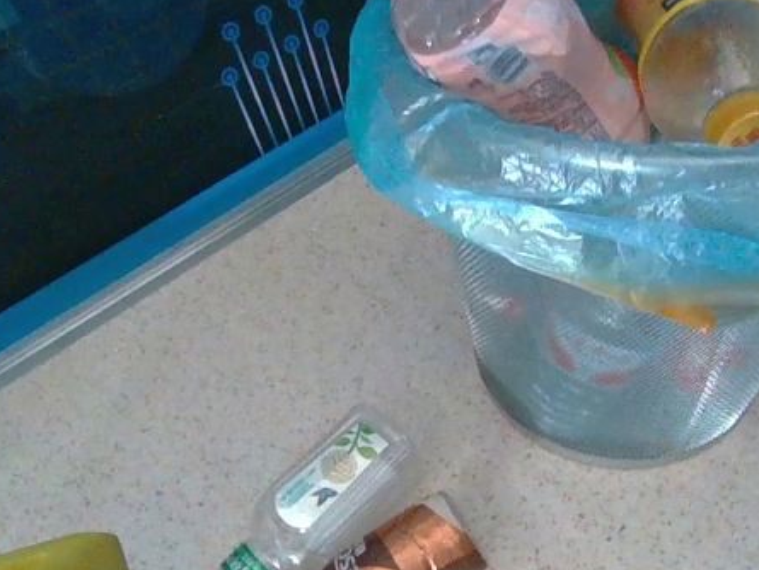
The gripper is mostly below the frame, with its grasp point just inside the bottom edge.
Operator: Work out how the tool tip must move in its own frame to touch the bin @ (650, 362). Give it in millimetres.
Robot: 102 mm right; 101 mm down; 231 mm forward
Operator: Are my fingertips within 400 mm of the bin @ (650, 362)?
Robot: Yes
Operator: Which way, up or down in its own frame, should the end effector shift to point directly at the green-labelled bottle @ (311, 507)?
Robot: Down
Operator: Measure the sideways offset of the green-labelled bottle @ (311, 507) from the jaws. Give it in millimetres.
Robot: 85 mm left
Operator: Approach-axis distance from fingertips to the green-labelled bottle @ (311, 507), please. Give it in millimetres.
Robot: Approx. 241 mm
